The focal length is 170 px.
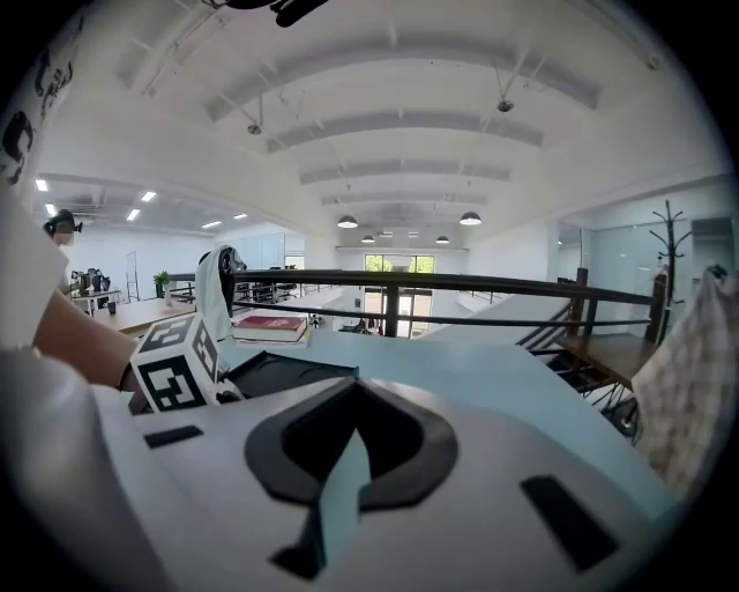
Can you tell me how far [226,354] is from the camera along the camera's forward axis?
53.4cm

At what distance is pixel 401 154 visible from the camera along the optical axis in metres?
3.250

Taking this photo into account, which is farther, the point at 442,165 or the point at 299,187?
the point at 299,187

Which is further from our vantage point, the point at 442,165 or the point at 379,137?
the point at 442,165

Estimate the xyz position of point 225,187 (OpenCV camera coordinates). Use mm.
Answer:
(-2450, -1910, 2301)

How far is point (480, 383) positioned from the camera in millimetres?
394

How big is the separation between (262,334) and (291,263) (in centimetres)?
536.0

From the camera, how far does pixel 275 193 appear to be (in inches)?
136.68

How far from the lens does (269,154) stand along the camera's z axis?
9.585 feet

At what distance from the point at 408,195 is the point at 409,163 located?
1.192 m

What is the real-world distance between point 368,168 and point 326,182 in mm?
1284

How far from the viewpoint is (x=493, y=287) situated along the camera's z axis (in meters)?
0.780

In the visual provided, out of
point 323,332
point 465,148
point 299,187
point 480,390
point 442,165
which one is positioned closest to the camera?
point 480,390

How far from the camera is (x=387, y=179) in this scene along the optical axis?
413.9cm

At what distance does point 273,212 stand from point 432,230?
17.345 ft

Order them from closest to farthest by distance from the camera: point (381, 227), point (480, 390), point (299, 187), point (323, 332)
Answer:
point (480, 390), point (323, 332), point (299, 187), point (381, 227)

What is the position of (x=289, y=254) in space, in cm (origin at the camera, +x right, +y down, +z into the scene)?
(-248.5, -135.6, 542.3)

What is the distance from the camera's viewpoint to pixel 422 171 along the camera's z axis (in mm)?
3567

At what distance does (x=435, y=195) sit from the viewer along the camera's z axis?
4.618m

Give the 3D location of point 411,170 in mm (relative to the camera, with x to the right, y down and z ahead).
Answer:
(1135, -3024, 3603)

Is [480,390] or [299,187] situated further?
[299,187]

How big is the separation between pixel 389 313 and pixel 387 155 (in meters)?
4.138

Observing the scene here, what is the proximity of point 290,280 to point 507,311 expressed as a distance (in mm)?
2747
